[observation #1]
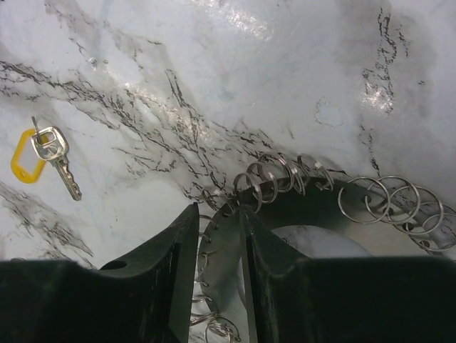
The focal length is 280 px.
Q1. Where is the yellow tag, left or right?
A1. left

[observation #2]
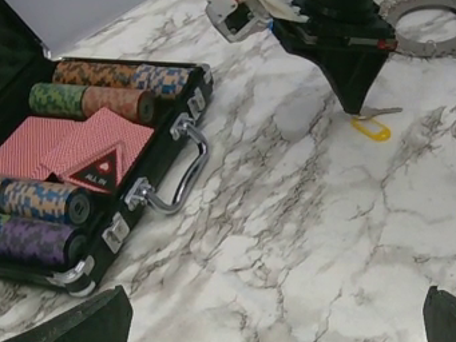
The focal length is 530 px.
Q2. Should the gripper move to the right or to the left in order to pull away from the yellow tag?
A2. left

